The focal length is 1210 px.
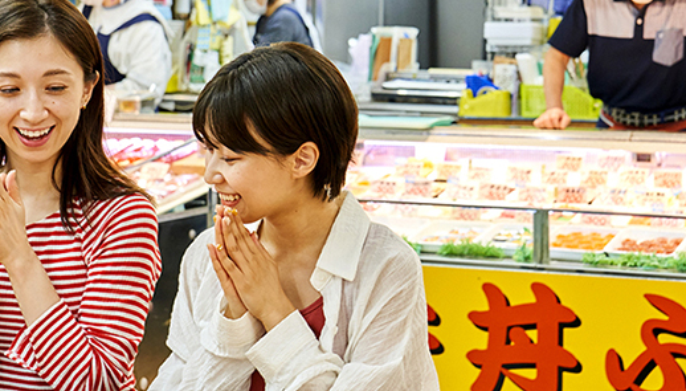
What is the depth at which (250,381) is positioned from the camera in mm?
2246

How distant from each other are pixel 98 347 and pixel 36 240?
0.93 ft

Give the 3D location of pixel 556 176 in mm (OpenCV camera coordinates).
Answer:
(843, -72, 4754)

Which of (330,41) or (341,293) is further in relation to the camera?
(330,41)

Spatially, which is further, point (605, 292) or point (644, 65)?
point (644, 65)

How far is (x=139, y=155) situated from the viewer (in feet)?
18.0

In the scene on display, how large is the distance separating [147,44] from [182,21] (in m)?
2.49

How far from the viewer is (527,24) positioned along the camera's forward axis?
8216 millimetres

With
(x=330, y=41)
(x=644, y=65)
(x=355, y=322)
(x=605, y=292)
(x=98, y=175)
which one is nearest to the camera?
(x=355, y=322)

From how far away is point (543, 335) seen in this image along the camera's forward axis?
4.17 m

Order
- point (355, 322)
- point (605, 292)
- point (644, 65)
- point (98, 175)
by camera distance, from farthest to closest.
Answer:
point (644, 65), point (605, 292), point (98, 175), point (355, 322)

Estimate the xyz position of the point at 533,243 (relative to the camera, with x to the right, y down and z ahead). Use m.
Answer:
(0.66, 0.17, 4.19)

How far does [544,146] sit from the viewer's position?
493cm

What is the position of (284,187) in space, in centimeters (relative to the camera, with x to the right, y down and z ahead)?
(-10, -1, 214)

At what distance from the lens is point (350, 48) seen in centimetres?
1027

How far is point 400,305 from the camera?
213 centimetres

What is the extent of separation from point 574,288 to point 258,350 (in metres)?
2.25

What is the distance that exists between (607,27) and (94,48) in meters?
3.29

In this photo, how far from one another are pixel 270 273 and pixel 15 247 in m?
0.50

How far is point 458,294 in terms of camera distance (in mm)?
4274

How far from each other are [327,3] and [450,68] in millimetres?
1669

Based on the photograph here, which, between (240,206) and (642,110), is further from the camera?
(642,110)

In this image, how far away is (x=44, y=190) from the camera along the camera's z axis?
8.25ft
